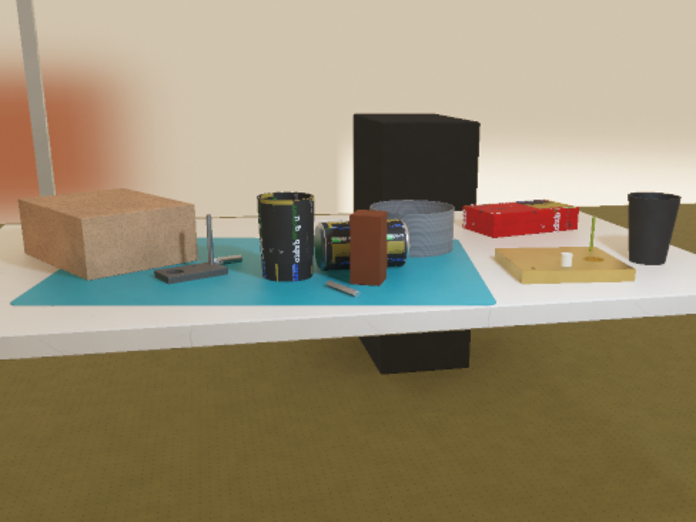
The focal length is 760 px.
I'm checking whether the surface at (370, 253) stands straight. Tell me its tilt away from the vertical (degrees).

0

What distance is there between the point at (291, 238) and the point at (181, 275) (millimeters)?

150

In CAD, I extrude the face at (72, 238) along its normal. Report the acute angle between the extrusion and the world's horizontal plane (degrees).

0

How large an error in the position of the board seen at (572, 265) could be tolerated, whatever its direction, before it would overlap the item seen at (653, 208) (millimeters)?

41

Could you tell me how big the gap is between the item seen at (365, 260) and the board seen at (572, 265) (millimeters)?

173

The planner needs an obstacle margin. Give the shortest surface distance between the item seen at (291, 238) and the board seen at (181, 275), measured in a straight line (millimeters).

47

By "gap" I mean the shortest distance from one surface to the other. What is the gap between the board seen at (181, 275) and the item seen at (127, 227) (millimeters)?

42

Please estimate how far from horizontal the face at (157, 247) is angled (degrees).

90

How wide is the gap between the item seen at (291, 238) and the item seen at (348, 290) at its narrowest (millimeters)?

45

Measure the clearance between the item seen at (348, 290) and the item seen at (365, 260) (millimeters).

23

